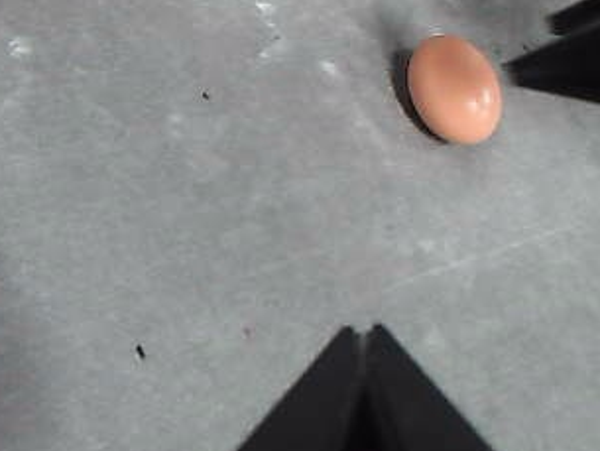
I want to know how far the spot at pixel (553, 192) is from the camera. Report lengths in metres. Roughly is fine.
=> Around 0.47 meters.
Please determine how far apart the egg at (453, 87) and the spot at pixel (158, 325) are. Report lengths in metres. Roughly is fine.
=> Around 0.19 meters.
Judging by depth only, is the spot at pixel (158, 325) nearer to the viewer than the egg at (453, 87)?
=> Yes.
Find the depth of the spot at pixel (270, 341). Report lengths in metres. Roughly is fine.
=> Around 0.37 meters.
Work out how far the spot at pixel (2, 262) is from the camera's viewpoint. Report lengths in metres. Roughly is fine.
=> Around 0.33 meters.
